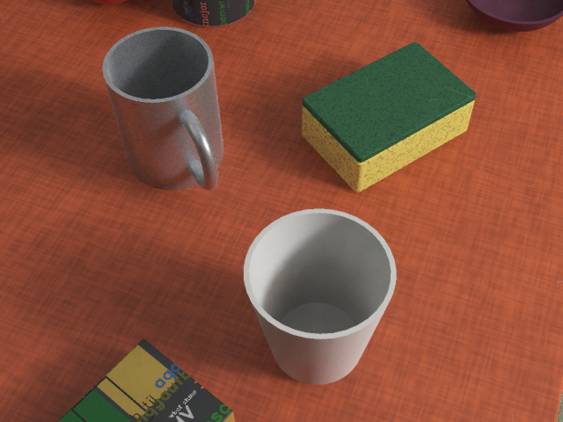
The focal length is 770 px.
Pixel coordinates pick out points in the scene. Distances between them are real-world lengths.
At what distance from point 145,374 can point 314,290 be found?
0.383ft

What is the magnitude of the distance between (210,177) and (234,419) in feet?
0.51

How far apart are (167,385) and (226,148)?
0.21m

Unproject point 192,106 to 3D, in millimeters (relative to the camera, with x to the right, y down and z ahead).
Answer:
(-58, -68, 501)

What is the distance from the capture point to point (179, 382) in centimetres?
44.1

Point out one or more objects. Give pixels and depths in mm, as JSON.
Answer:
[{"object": "cup", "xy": [318, 290], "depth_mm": 488}, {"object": "mug", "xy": [171, 119], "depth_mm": 501}, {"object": "sponge", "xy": [386, 115], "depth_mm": 545}]

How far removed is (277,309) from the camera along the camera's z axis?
0.48 m

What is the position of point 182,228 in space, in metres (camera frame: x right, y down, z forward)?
(-0.069, 0.012, 0.539)

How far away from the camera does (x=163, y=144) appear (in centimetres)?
51.9

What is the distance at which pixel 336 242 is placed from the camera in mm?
453

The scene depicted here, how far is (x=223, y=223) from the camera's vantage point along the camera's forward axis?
541mm

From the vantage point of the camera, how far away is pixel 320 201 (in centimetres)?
55.0

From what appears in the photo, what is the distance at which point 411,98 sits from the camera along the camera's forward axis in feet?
1.82

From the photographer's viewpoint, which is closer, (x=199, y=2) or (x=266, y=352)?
(x=266, y=352)

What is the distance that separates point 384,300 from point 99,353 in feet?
0.62

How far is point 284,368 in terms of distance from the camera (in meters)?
0.46

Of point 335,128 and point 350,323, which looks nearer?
point 350,323
